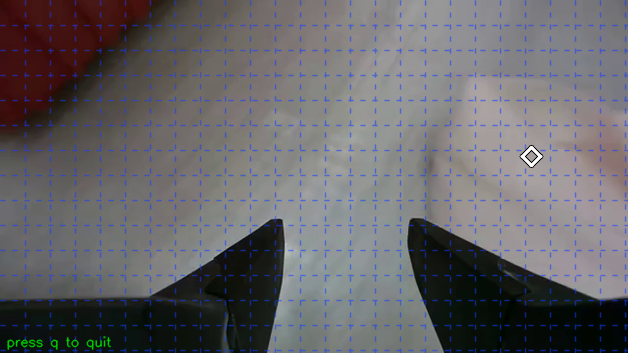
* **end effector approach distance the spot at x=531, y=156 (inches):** 5
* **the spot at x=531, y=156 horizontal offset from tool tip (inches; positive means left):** -6
